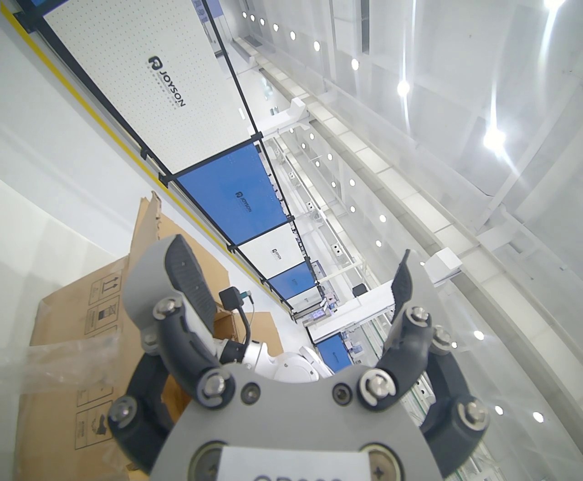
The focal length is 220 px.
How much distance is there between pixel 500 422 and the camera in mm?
4784

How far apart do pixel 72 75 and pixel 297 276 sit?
4327 millimetres

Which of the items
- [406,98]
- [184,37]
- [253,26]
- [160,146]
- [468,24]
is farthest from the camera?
[253,26]

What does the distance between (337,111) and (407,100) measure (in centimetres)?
267.4

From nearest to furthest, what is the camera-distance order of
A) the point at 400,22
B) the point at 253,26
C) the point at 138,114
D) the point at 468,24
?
the point at 138,114
the point at 468,24
the point at 400,22
the point at 253,26

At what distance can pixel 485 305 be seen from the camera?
14.749 feet

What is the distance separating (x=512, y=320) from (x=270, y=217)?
4.959 metres

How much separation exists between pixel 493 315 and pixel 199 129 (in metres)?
6.249

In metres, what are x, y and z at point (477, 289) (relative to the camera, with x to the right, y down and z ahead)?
(3.896, 1.061, 4.548)

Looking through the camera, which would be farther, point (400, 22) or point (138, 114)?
point (400, 22)

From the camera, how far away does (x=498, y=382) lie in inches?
182.64

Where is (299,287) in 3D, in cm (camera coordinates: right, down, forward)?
(5.5, 113.1, 530.4)

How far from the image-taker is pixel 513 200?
3.767m

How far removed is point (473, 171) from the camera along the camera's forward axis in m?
4.207

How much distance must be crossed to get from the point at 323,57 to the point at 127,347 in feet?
26.866

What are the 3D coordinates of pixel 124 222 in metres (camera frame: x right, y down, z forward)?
(-1.221, -0.126, 1.489)

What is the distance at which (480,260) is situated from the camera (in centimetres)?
444.8

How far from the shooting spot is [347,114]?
6.567 metres

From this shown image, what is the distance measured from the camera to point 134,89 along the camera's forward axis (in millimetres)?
1686

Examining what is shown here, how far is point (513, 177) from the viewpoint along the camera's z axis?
3.512 m

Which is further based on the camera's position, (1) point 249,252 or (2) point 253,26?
(2) point 253,26

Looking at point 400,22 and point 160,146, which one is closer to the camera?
point 160,146

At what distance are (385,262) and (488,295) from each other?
296.4cm
